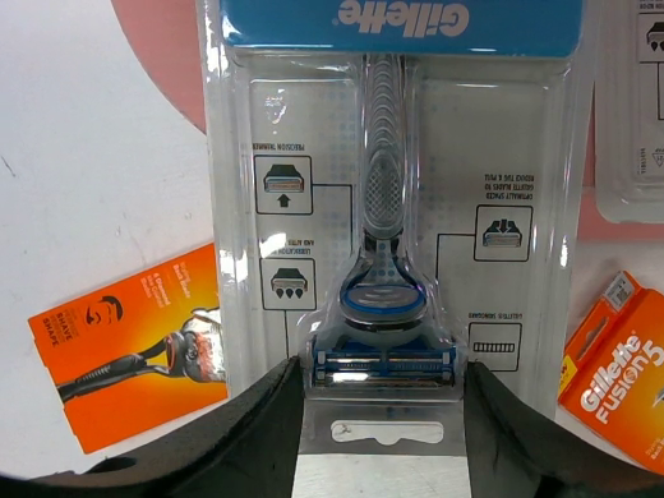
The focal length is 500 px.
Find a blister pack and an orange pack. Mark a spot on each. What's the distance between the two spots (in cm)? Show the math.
Blister pack: pixel (397, 146), depth ~ 13.3 cm
Orange pack: pixel (130, 351), depth ~ 33.1 cm
Gap in the image plane ~ 19.3 cm
Depth gap = 33.1 - 13.3 = 19.8 cm
Straight-line distance = sqrt(gap in the image plane**2 + depth gap**2) = sqrt(19.3**2 + 19.8**2) = 27.7 cm
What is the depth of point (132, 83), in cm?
35.2
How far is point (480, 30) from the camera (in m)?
0.12
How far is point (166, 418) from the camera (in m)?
0.33
